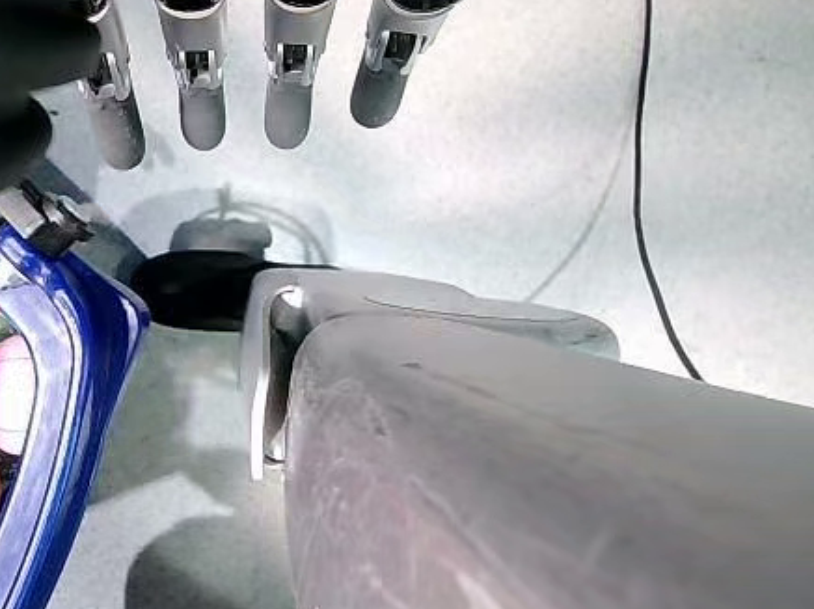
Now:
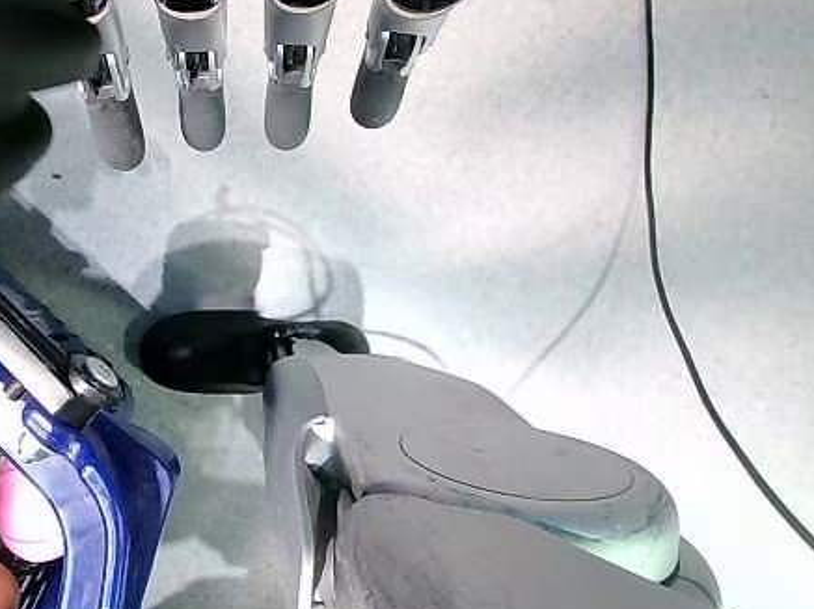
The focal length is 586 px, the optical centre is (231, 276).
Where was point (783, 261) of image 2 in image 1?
[769, 222]
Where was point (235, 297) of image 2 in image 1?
[226, 238]
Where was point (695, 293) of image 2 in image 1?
[680, 250]
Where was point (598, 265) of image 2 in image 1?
[585, 219]
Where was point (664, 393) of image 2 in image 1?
[644, 349]
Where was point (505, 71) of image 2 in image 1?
[502, 23]
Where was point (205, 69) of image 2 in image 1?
on the gripper
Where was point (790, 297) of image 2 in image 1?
[775, 257]
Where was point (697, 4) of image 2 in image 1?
out of view
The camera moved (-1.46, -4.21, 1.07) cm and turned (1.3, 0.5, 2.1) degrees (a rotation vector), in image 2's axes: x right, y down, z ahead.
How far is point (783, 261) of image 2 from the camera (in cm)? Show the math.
Same point in image 1: (769, 222)
Lens distortion: small
With the camera's turn undone = (769, 222) rotated by (-1.3, -0.5, -2.1) degrees = (756, 216)
Parallax in y = 216 - 261 = -45 px
Pixels from centre = 216 - 276 = -60 px
Depth = (focal length * move down - pixels from centre * move ahead) / parallax = (586 * (-4.21) - (-60) * 1.07) / (-45) = (-2467.06 - (-64.2)) / (-45) = -2402.86 / (-45) = 53.4 cm
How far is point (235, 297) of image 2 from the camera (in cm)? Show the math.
Same point in image 1: (226, 238)
Lens distortion: small
With the camera's turn undone = (226, 238) rotated by (-1.3, -0.5, -2.1) degrees = (220, 252)
Parallax in y = 252 - 297 = -45 px
Pixels from centre = 252 - 276 = -24 px
Depth = (focal length * move down - pixels from centre * move ahead) / parallax = (586 * (-4.21) - (-24) * 1.07) / (-45) = (-2467.06 - (-25.68)) / (-45) = -2441.38 / (-45) = 54.3 cm
